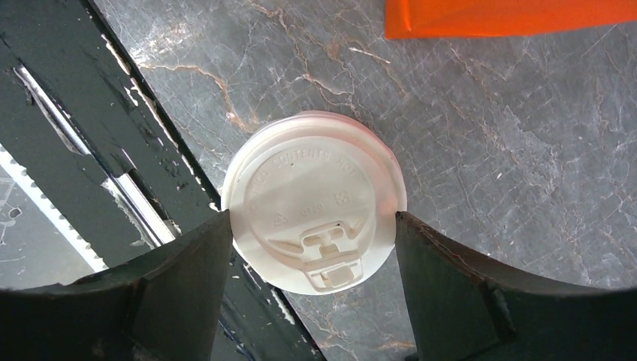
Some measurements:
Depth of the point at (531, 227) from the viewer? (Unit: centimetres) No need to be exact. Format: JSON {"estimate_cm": 31}
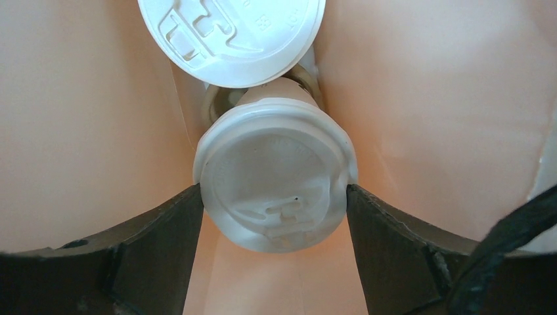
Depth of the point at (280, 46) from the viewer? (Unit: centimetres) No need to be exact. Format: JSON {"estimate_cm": 14}
